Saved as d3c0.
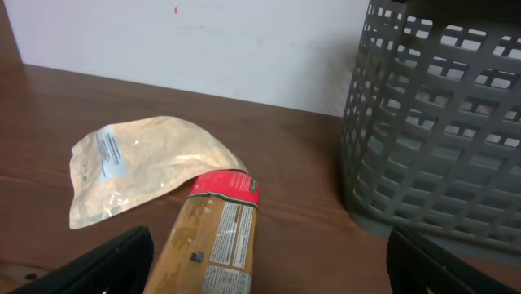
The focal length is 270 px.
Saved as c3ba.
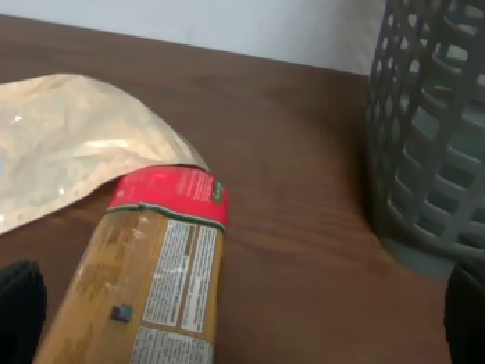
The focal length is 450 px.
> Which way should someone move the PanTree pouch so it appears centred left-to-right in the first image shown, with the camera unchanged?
right
